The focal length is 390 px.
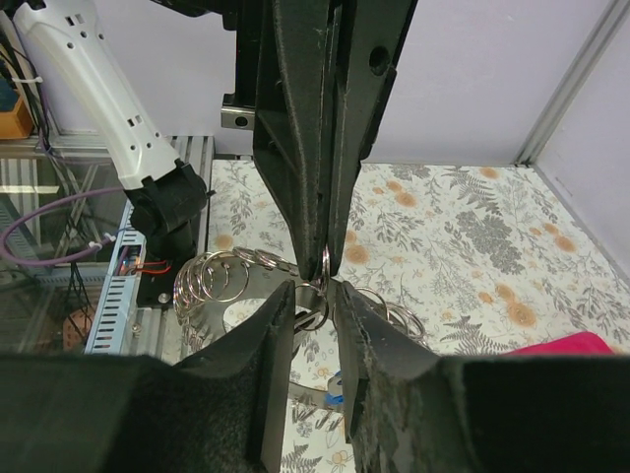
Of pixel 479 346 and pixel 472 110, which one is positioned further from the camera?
pixel 472 110

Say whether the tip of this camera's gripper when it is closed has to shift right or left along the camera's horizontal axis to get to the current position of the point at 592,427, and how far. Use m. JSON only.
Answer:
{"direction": "right", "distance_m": 0.022}

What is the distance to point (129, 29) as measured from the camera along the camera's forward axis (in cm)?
61.7

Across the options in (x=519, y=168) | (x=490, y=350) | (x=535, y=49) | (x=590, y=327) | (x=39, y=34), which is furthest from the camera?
(x=519, y=168)

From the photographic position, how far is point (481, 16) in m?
0.675

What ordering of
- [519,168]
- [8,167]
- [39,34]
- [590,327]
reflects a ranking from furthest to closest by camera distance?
[519,168] → [8,167] → [590,327] → [39,34]

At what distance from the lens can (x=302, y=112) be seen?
13.5cm

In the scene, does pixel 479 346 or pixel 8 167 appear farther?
pixel 8 167

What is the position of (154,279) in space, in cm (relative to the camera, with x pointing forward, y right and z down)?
(52.7, -22.5, 5.3)

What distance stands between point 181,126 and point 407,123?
46.5 cm

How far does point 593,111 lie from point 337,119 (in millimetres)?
840

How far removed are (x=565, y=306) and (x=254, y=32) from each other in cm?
64.0

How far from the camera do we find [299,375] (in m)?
0.470

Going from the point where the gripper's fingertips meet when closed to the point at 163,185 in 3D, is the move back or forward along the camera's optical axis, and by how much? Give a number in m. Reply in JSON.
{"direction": "forward", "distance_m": 0.304}

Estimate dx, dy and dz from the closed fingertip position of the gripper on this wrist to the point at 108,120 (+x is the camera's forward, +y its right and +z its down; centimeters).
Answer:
(25.9, -22.4, -14.7)

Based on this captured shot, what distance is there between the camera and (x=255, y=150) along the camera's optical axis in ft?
0.605

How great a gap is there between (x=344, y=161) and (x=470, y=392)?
0.116 meters

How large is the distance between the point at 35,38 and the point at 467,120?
76.0 centimetres

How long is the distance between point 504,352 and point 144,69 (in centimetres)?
73.6

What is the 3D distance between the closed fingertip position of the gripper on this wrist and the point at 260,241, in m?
0.470

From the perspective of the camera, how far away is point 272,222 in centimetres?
64.2

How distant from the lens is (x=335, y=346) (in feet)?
1.653

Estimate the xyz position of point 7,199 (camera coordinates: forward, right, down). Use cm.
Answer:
(62.2, -50.8, -6.8)

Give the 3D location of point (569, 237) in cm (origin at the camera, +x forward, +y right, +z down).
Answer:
(72.0, 47.4, -0.6)

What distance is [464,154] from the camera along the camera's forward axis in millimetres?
905

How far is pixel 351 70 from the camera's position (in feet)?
0.448
